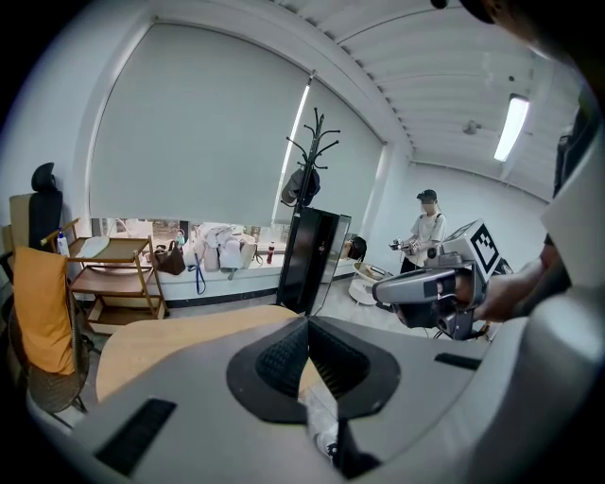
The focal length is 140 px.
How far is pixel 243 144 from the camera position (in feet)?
3.384

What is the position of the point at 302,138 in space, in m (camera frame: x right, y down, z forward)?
(-0.027, -1.105, 1.294)

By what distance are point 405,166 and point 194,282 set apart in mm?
3885

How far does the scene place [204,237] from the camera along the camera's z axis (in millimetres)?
1020

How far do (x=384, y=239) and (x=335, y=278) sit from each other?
4.216 feet

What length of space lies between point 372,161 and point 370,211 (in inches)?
34.31

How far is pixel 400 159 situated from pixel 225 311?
3582 millimetres

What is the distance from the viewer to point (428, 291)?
0.127 metres

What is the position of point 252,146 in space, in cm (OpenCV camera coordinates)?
(-45.9, -87.0, 108.1)

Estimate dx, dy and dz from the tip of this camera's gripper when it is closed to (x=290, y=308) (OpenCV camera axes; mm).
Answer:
(-154, 623, 1302)

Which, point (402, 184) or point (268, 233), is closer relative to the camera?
point (268, 233)

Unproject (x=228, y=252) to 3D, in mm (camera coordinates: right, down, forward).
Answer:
(-641, 75, 1115)

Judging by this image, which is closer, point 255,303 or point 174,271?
point 174,271

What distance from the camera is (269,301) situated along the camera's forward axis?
148.0 cm

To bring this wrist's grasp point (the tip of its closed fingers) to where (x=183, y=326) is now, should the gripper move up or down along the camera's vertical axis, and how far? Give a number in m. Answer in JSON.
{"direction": "down", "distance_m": 0.331}

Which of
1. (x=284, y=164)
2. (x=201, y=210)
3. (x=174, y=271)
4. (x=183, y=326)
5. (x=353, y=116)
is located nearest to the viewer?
(x=183, y=326)

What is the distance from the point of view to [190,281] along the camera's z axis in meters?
0.992

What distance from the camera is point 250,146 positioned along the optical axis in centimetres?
107.1

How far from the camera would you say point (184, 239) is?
103.2 cm

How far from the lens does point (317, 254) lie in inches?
45.88

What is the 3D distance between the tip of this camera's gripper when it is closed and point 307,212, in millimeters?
1075

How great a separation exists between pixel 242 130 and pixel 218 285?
138.0 centimetres

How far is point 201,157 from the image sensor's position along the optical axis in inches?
35.14

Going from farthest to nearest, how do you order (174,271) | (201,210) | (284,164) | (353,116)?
(353,116), (284,164), (201,210), (174,271)

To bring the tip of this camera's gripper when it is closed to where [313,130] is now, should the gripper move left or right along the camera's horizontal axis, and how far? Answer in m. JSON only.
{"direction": "right", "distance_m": 0.058}

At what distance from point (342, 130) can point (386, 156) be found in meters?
1.144

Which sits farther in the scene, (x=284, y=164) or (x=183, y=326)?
(x=284, y=164)
